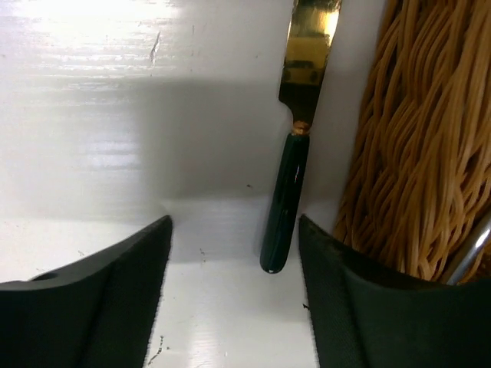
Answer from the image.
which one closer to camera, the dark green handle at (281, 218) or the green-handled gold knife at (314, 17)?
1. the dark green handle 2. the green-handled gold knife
2. the green-handled gold knife
